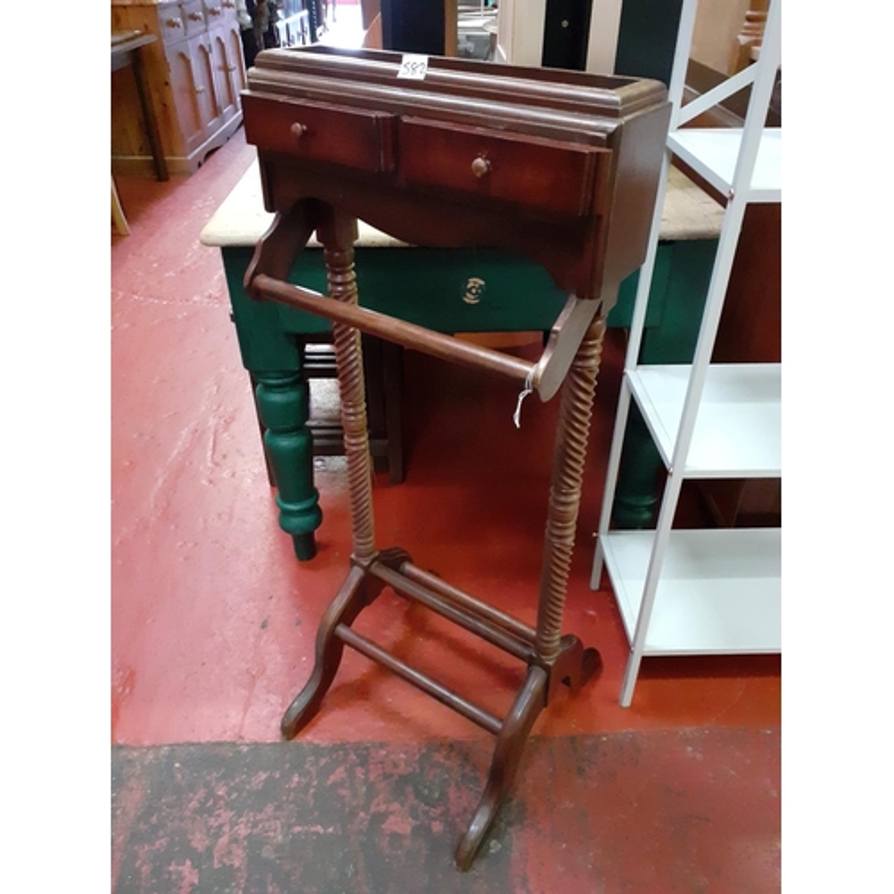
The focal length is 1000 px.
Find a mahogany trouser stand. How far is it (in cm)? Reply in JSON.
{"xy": [388, 192], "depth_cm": 125.3}
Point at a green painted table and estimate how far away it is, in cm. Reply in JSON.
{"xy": [447, 310], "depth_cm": 163.0}
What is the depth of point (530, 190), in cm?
111.4
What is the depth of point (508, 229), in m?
1.186
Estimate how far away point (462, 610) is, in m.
1.638
